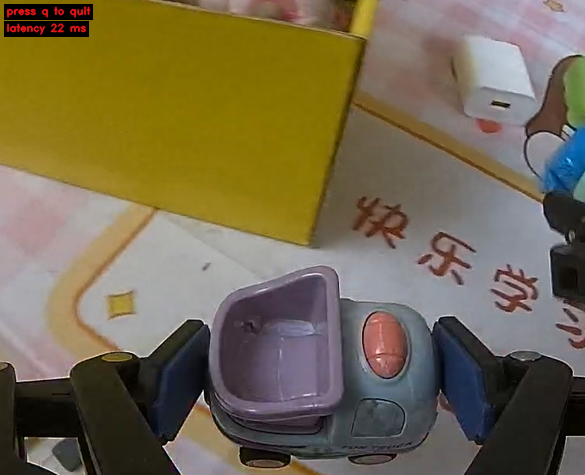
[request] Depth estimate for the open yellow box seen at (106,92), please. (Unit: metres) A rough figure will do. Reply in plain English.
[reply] 0.21 m, roughly.
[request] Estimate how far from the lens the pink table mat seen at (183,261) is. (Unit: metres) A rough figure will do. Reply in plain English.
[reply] Approximately 0.25 m.
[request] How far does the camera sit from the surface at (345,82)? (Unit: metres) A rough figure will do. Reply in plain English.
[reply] Somewhere near 0.18 m.
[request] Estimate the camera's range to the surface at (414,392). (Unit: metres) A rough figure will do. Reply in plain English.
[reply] It's roughly 0.12 m from the lens.
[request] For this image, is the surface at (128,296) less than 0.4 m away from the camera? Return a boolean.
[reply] True
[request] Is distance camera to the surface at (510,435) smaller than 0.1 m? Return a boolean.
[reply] True
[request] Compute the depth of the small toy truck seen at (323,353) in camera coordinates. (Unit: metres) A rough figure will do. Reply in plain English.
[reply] The depth is 0.12 m.
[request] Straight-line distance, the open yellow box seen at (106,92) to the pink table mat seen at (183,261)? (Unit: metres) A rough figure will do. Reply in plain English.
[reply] I get 0.08 m.
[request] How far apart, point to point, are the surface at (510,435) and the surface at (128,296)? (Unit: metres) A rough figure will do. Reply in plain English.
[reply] About 0.19 m apart.
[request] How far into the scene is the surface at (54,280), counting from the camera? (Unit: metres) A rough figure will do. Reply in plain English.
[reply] That's 0.24 m.
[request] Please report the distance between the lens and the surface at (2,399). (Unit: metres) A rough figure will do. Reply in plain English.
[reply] Approximately 0.08 m.
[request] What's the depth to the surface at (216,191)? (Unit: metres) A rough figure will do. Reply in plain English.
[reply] About 0.24 m.
